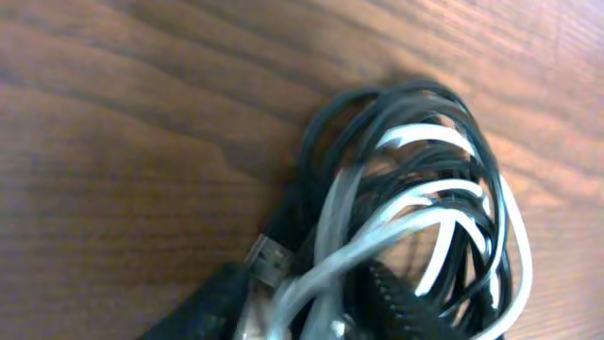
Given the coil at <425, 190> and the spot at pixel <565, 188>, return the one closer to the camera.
The coil at <425, 190> sits closer.
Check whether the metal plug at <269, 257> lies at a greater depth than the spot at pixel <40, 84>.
Yes.
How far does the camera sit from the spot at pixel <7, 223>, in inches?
Approximately 2.9 in.
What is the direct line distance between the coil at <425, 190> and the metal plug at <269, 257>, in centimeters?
I'd say 5.6 cm.
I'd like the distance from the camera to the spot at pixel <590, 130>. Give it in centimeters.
It's roughly 19.4 cm from the lens.
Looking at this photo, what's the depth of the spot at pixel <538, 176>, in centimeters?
It's about 17.0 cm away.
